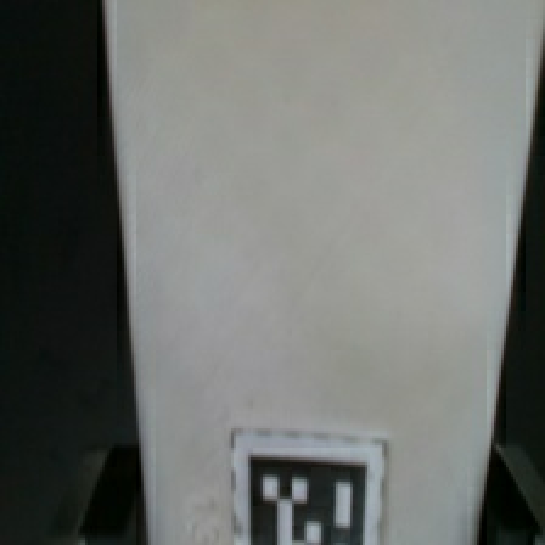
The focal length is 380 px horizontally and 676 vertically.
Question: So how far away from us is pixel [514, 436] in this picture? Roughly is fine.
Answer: 28 cm.

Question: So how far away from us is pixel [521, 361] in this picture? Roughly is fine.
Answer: 27 cm.

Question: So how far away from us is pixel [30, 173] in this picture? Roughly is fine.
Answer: 21 cm.

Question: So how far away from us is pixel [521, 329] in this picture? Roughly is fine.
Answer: 27 cm.

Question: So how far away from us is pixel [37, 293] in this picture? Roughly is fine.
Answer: 22 cm.

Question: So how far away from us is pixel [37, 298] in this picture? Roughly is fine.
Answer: 22 cm.

